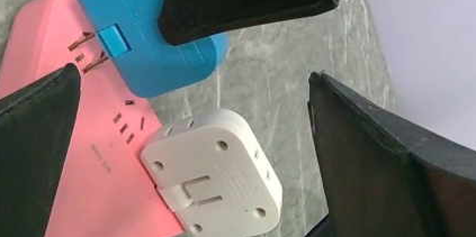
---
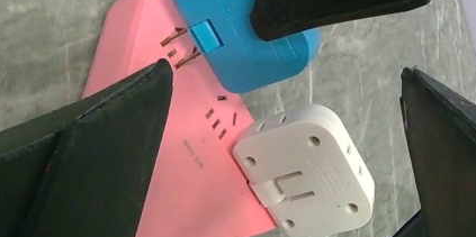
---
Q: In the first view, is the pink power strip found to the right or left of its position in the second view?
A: left
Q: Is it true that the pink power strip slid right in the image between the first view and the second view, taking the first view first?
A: yes
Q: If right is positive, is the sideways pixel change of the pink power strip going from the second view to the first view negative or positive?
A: negative
